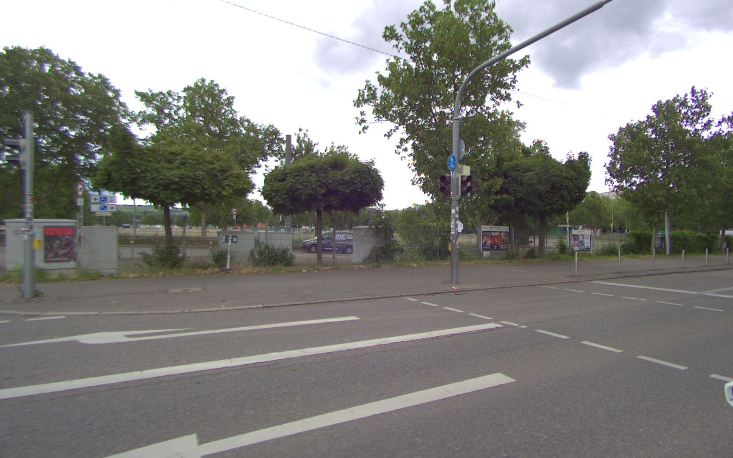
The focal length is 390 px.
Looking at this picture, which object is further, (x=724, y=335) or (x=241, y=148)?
(x=241, y=148)

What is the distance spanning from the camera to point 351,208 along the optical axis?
1404 centimetres

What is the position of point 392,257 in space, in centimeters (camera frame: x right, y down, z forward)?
(102, 108, 1518)

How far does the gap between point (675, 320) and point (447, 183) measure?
5823 mm

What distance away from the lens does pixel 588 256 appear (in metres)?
20.2

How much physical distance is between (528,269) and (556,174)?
502 cm

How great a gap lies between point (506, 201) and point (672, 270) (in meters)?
7.02

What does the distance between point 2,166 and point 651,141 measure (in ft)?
143

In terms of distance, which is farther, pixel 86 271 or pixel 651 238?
pixel 651 238

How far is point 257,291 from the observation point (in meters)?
8.36

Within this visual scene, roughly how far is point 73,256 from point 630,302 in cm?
1360

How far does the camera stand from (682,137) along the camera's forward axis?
75.9 feet

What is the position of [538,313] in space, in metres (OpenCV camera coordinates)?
(3.15, 1.48, 7.01)

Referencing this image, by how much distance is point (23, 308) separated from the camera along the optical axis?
660 centimetres

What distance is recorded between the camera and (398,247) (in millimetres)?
15585

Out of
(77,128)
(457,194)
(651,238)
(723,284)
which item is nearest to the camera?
(457,194)

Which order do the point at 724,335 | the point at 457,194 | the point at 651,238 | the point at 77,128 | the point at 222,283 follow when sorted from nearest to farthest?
the point at 724,335, the point at 222,283, the point at 457,194, the point at 651,238, the point at 77,128

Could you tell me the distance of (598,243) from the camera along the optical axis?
23917mm

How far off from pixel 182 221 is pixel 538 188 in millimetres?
14517

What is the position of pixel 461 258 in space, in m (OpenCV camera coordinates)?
(3.98, 1.20, 16.13)

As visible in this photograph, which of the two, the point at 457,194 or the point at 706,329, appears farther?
the point at 457,194

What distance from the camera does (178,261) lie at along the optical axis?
11.3 meters

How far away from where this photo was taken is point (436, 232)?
16.6 metres
